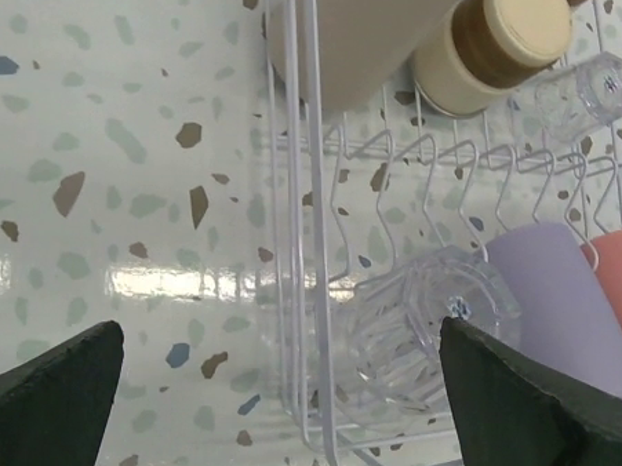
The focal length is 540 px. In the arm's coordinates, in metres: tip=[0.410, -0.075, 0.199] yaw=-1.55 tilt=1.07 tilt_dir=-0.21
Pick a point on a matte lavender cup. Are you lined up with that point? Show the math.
Matte lavender cup: pixel (571, 332)
Spot straight below the gripper: (169, 335)
Offset right in the image ≈ 0.198 m
Offset up in the image ≈ 0.002 m
Image right, in the arm's axes = (cos(yaw), sin(yaw)) = (cos(-1.55), sin(-1.55)) = (0.021, -1.000)
Image up, in the arm's axes = (-sin(yaw), cos(yaw)) = (1.000, 0.021)
Move = offset right · image right + offset up · image up = 0.198 · (0.021, -1.000) + 0.002 · (1.000, 0.021) = (0.006, -0.198) m
Goal = tip + move = (0.410, -0.075) + (0.006, -0.198) = (0.416, -0.273) m
Distance to move = √(0.006² + (-0.198)²) = 0.198 m
Lined up (within 0.02 m)? 0.198 ≥ 0.02, so no
